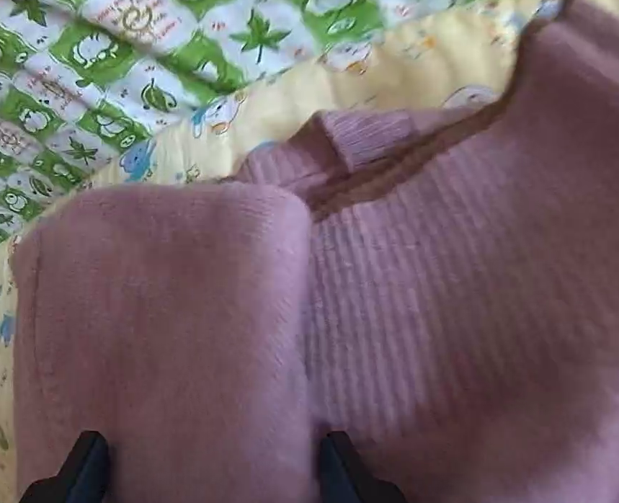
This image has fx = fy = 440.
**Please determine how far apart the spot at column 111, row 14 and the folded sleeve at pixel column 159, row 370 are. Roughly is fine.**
Estimated: 181 mm.

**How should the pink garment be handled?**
Grip the soft knit gently so it doesn't snag or stretch.

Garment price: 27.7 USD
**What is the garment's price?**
The garment's price is 27.7 USD.

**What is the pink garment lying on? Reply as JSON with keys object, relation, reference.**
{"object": "pink garment", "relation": "on", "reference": "yellow cartoon-print fabric"}

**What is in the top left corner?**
Green and white patterned fabric

